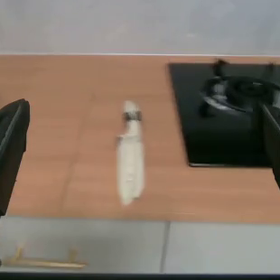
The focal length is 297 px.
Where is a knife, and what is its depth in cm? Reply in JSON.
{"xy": [130, 164], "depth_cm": 49.6}
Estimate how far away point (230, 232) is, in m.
0.491
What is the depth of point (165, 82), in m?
0.762
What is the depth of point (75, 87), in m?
0.731
